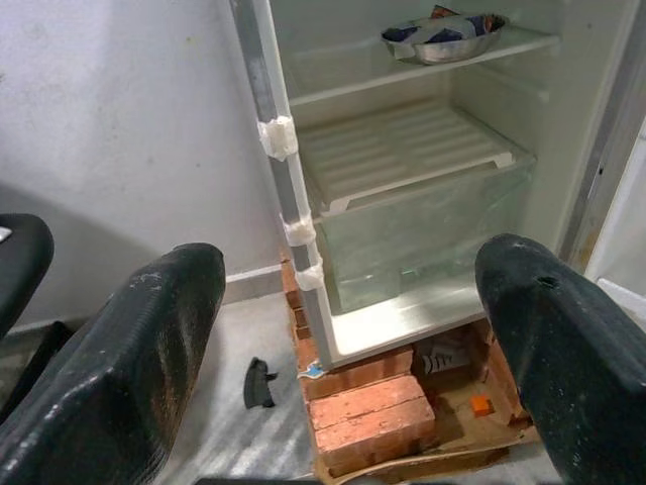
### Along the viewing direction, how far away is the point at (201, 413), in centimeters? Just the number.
89.1

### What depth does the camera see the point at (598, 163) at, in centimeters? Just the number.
53.3

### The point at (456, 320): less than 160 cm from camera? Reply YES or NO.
YES

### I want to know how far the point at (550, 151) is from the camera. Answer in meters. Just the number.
0.602

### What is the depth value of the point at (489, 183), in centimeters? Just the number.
64.0

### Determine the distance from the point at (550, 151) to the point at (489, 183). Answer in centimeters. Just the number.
9.7

